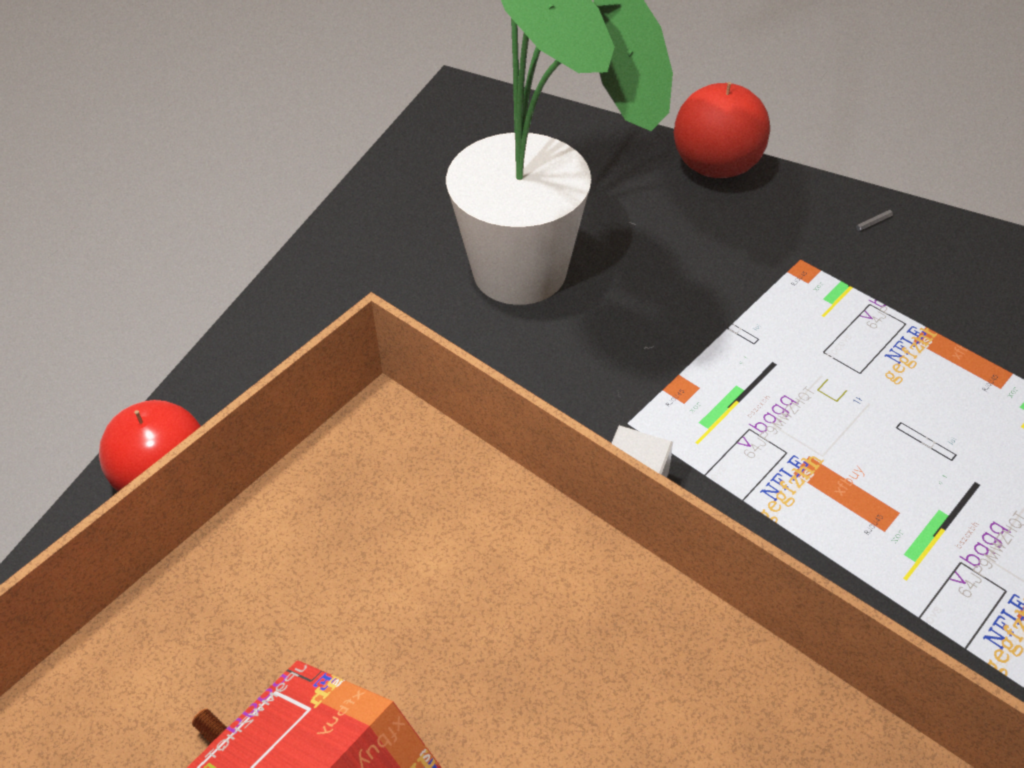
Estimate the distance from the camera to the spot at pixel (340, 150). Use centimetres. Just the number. 210.8
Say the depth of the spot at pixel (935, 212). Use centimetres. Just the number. 88.3
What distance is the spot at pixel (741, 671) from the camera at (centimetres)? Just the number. 63.4
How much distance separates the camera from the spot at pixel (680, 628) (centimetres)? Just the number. 65.2
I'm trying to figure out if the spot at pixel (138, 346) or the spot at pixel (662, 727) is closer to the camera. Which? spot at pixel (662, 727)
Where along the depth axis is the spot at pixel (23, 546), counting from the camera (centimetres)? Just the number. 69.8
